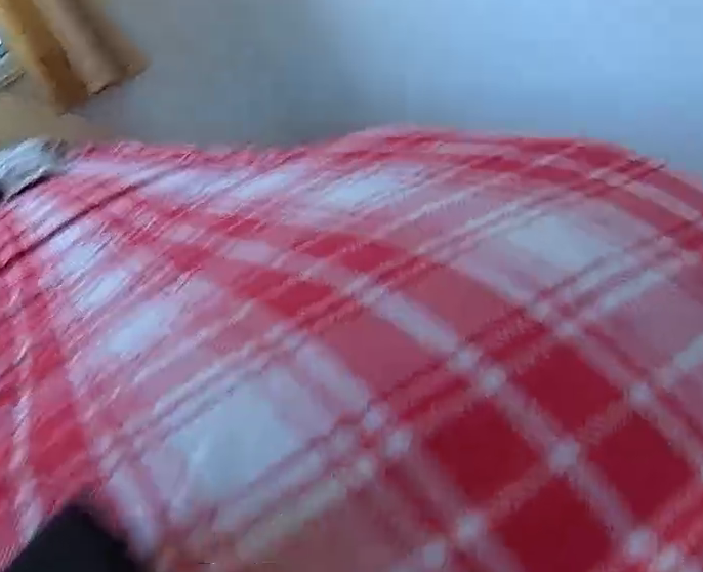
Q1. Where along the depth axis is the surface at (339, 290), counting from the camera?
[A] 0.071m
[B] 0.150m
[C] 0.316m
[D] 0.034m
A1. C

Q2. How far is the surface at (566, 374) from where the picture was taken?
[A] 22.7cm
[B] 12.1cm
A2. A

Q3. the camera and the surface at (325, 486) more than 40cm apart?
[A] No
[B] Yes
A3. A

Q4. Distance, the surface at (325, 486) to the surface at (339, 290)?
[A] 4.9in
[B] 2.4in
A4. A

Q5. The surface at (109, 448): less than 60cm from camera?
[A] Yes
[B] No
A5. A

